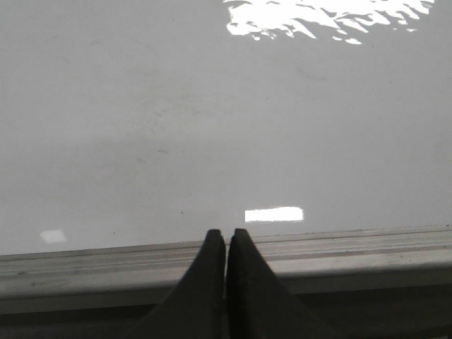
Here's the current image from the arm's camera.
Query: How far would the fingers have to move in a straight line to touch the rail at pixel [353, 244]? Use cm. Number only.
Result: 8.7
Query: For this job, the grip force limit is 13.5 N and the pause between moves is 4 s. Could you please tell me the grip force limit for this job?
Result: 13.5 N
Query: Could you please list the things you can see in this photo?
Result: A pale flat surface, a metallic edge strip, dark gripper fingers
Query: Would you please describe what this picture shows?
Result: Dark gripper fingers point towards a plain, pale surface with a metallic strip along its near edge and bright reflections on it.
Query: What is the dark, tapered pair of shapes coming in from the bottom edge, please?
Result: The gripper's fingers
